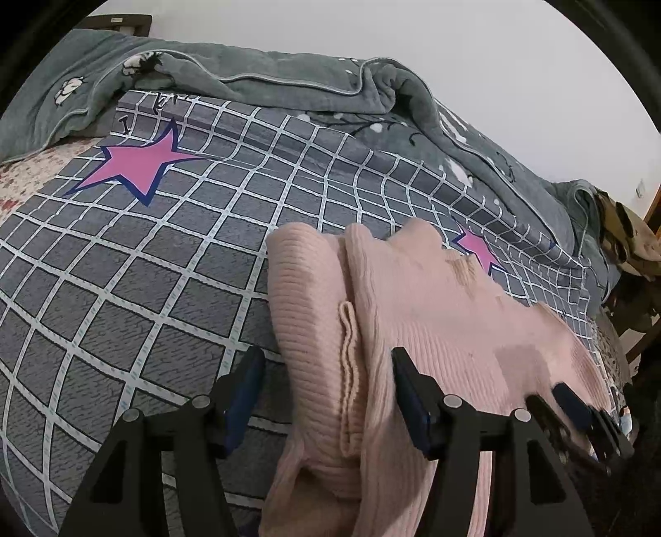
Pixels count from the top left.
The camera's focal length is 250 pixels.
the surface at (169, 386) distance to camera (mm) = 96
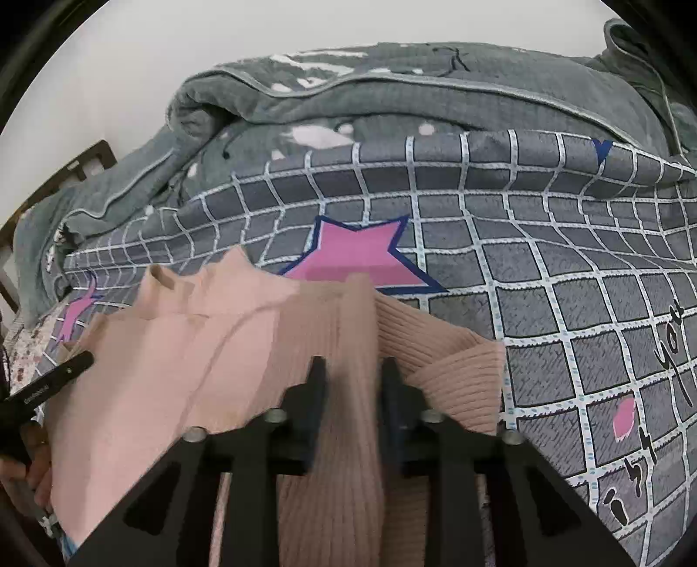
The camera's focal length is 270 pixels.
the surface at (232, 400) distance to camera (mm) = 120
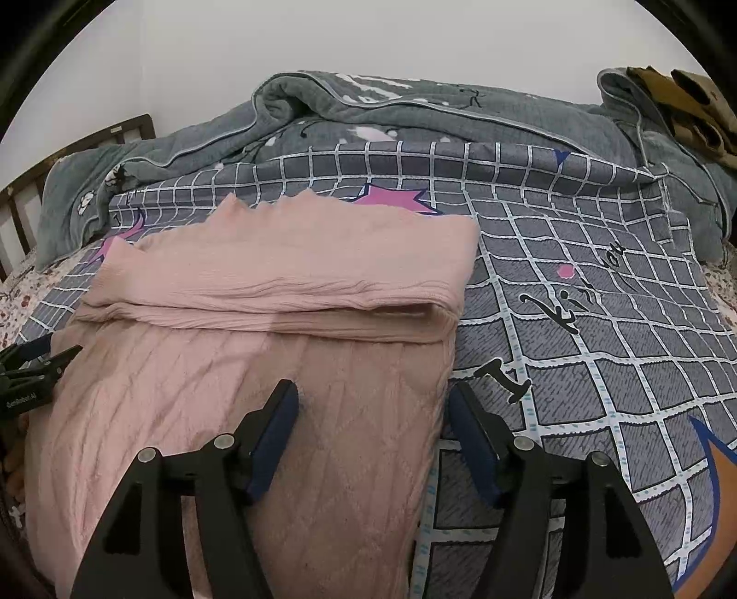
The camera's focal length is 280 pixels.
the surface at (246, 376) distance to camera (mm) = 125
